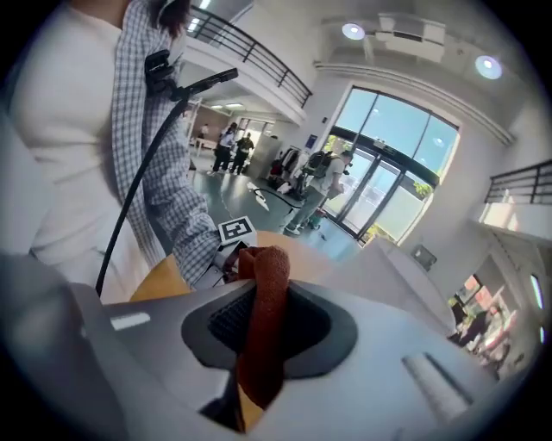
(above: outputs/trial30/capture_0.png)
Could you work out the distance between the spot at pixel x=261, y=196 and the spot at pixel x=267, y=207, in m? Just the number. 0.49
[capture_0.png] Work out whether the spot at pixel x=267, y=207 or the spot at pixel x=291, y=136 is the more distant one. spot at pixel x=291, y=136
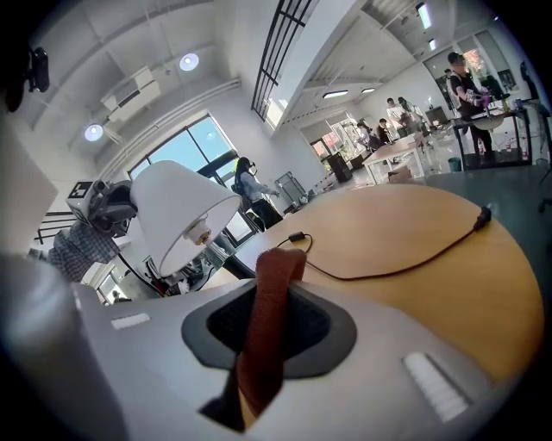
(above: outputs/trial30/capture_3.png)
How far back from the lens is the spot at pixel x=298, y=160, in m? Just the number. 3.95
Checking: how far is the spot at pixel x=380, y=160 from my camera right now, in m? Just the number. 1.61
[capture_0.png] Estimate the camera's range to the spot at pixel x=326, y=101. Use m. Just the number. 3.14
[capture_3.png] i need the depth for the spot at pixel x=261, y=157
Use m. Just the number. 3.69
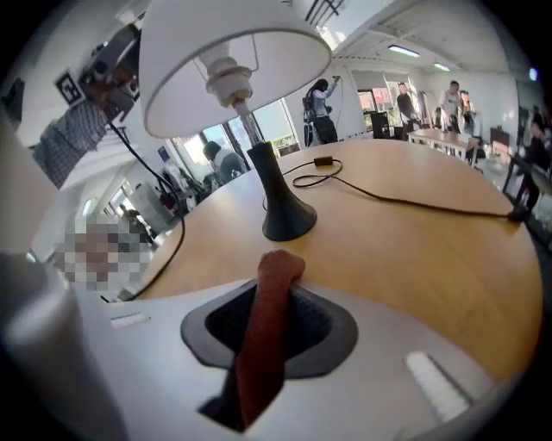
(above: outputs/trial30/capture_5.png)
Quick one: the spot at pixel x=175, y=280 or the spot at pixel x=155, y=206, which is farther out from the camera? spot at pixel x=155, y=206
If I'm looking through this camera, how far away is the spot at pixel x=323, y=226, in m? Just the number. 0.17
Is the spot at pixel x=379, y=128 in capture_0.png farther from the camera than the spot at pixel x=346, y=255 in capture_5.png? yes
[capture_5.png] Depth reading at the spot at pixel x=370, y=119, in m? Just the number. 2.92
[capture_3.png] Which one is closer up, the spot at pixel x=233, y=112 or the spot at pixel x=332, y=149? spot at pixel x=233, y=112
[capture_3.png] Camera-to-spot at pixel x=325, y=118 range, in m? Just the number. 4.14
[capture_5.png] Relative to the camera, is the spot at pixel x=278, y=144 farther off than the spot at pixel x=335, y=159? yes
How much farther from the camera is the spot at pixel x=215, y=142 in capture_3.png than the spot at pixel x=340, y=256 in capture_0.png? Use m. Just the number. 1.28
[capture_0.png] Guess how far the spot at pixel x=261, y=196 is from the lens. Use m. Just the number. 3.18
